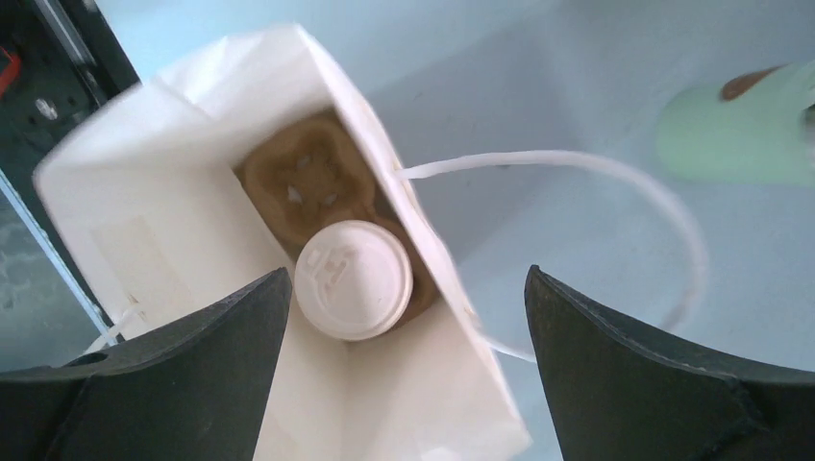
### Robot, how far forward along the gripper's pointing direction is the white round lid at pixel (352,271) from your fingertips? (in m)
0.091 meters ahead.

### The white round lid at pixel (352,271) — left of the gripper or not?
Yes.

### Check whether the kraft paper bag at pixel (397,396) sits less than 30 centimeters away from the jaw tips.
Yes.

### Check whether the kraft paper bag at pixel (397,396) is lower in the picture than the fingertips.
Yes.

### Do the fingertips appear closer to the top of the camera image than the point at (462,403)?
Yes.

